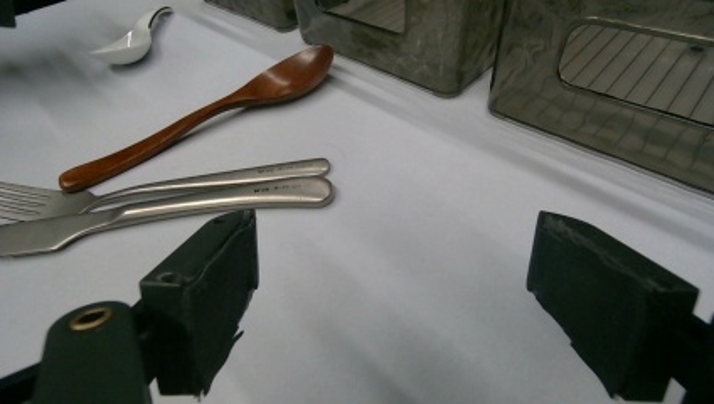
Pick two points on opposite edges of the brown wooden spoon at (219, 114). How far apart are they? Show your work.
Real size ≈ 17.7 cm
Endpoints: (66, 191), (332, 58)
Apparent size = sqrt((332 - 66)^2 + (191 - 58)^2) = 297 px
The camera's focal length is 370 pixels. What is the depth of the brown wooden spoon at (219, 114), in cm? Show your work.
Distance from the camera = focal length * real size / apparent size = 370 * 17.7 / 297 = 22.1 cm
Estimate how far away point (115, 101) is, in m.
0.274
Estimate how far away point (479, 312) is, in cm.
13.7
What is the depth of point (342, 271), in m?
0.156
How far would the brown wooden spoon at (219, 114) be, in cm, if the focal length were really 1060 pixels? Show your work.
Distance from the camera = focal length * real size / apparent size = 1060 * 17.7 / 297 = 63.2 cm
